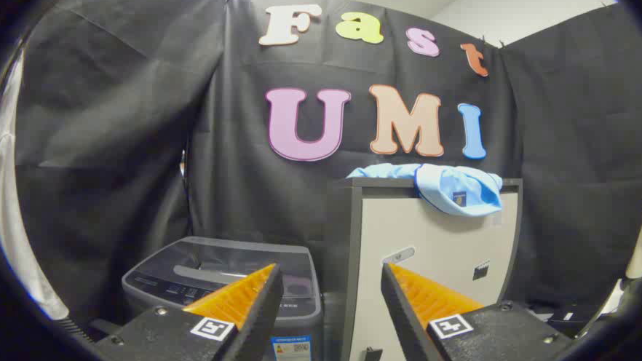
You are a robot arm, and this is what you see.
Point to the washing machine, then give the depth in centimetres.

(296, 319), 33.1 centimetres

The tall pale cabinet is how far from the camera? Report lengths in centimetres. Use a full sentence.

The tall pale cabinet sits 34.6 centimetres from the camera.

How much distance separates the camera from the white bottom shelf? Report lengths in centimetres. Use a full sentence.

There isn't a white bottom shelf in this view.

